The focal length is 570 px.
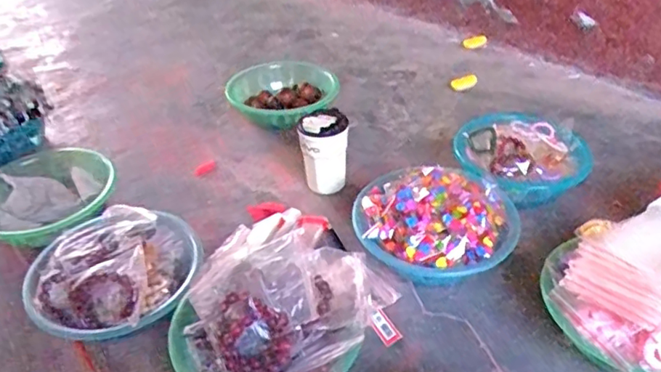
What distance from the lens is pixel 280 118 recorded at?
3.839 feet

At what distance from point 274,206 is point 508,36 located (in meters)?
0.89

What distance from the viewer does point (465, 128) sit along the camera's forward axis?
1027 mm

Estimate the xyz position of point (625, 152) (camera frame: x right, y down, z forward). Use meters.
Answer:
(0.564, -0.065, 1.087)

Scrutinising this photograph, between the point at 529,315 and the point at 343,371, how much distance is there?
30.3cm

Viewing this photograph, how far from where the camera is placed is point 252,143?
117.5 cm

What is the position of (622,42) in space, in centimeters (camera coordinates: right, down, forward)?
(67.7, -33.2, 131.7)

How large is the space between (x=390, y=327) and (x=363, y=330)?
0.403ft

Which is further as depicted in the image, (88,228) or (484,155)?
(484,155)

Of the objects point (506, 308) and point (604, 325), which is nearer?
point (604, 325)

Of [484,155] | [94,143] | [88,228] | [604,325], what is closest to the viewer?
[604,325]

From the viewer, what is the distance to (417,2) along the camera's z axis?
1664 millimetres

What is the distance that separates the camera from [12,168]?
3.555 ft

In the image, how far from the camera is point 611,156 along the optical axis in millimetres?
1073

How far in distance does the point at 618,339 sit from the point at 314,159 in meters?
0.53

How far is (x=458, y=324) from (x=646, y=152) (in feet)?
1.94

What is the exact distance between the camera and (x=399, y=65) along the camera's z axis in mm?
1429

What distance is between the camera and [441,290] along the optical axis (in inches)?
32.71

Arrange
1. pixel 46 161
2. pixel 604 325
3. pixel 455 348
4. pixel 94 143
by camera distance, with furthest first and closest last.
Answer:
pixel 94 143, pixel 46 161, pixel 455 348, pixel 604 325

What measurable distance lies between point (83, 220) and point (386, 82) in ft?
2.52

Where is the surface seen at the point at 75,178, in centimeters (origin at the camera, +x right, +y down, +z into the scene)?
(-50.3, -1.5, 112.3)

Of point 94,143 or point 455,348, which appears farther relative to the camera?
point 94,143

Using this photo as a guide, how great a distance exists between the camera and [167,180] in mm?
1292
